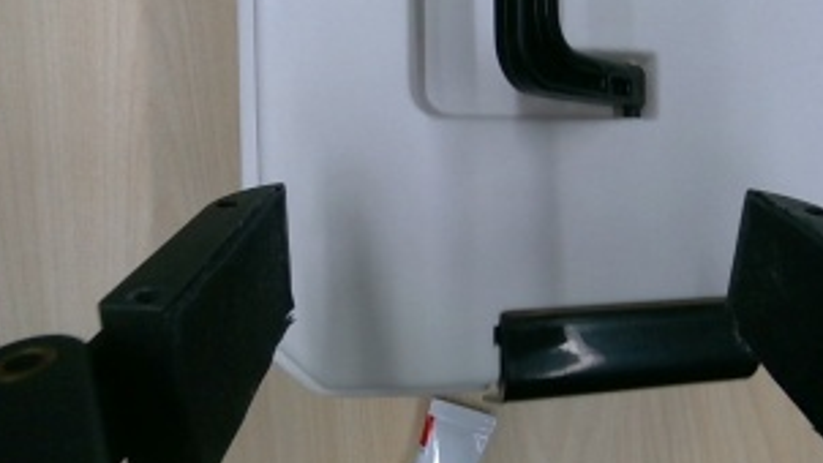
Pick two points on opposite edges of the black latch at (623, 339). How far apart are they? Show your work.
Actual span ≈ 2.1 cm
Opposite edges: (621, 306), (628, 388)
Span in pixels = √((628 - 621)² + (388 - 306)²) = 82 px
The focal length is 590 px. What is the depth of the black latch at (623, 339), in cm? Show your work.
Depth = focal length × actual span / span in pixels = 590 × 2.1 / 82 = 15.1 cm
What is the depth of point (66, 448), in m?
0.050
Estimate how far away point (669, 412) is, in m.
0.304
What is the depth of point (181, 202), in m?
0.257
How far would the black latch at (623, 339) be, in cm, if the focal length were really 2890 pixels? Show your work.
Depth = focal length × actual span / span in pixels = 2890 × 2.1 / 82 = 74.0 cm
